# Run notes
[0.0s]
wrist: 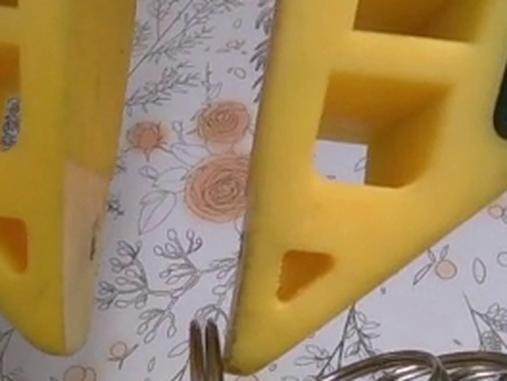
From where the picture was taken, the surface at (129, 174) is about 357 mm away.
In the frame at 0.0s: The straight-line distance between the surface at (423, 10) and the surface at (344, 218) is 23 mm.
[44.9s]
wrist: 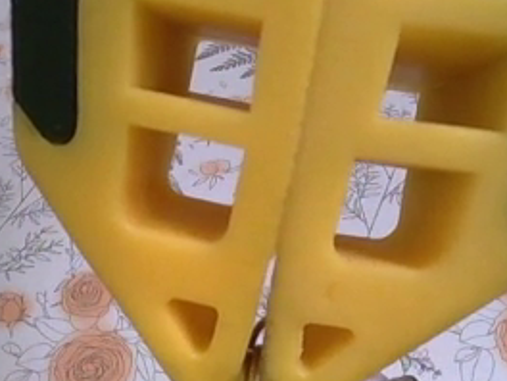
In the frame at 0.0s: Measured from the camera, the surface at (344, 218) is 70 mm away.
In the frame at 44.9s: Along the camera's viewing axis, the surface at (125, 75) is 66 mm out.
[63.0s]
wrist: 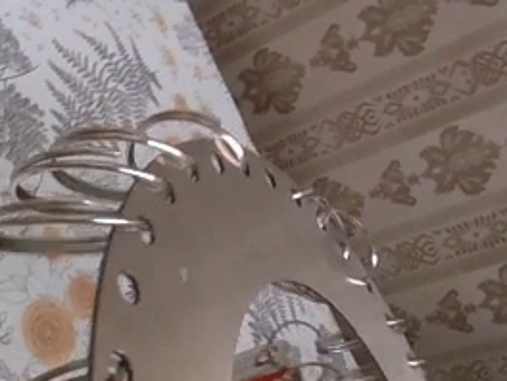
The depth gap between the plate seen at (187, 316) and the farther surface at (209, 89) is 584 mm.
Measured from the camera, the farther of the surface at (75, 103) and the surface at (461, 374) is the surface at (461, 374).
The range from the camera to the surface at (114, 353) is 87 mm.
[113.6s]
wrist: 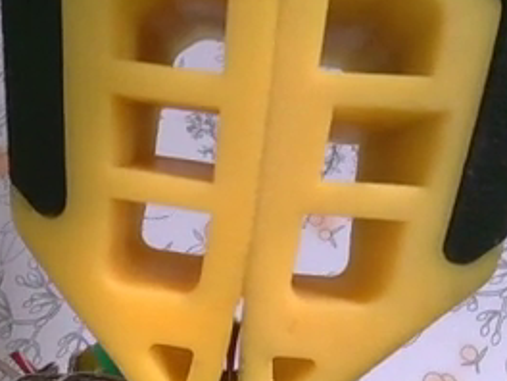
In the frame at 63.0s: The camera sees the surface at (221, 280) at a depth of 116 mm.
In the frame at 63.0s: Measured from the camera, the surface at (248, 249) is 129 mm away.
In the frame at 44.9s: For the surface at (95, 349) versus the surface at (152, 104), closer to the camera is the surface at (152, 104).
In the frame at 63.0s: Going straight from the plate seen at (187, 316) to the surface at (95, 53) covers 480 mm.
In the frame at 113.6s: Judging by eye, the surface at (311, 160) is 75 mm from the camera.
